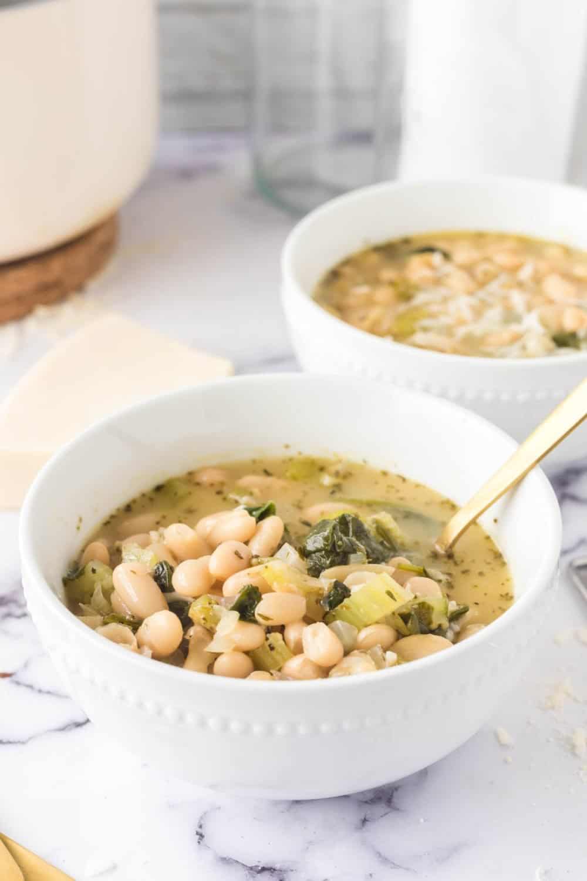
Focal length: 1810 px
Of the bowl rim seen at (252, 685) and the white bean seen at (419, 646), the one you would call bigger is the bowl rim.
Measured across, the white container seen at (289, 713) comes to 14 cm.
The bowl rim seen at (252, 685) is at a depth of 46 cm.
